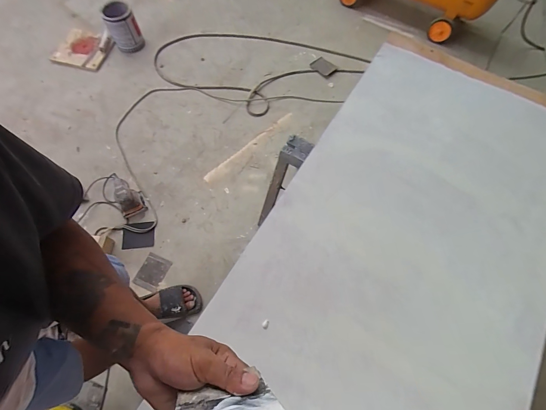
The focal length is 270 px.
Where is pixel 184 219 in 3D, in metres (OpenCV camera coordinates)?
(-0.406, 0.066, 1.266)

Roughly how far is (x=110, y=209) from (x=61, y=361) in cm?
78.2

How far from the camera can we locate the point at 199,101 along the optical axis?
4.914ft

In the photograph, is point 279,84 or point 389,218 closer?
point 389,218

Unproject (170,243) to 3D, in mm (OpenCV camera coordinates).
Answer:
(-455, 169, 1219)

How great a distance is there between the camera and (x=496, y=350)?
51.7 cm

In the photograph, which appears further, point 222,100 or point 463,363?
point 222,100

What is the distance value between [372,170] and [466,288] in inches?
12.61

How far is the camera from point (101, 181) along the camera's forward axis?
1272 millimetres

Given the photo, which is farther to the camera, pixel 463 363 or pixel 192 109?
pixel 192 109

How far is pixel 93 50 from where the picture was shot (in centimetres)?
145.2

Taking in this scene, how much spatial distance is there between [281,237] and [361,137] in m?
0.336

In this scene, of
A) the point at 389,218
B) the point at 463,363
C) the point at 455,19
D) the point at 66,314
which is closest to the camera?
the point at 66,314

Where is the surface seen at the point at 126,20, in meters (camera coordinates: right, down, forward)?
(-0.718, -0.902, 1.346)

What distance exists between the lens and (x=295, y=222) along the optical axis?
2.005ft

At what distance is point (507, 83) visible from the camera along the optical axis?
82.0 centimetres

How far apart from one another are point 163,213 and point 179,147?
359 mm

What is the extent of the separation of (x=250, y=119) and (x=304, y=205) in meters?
1.006

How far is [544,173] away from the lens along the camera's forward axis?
0.678 m

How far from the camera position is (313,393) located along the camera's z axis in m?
0.500

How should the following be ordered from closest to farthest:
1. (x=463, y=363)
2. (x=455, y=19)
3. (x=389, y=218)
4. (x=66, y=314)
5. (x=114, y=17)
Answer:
(x=66, y=314), (x=463, y=363), (x=389, y=218), (x=114, y=17), (x=455, y=19)

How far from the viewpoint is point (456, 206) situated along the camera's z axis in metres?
0.646

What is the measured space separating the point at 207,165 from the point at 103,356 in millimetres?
891
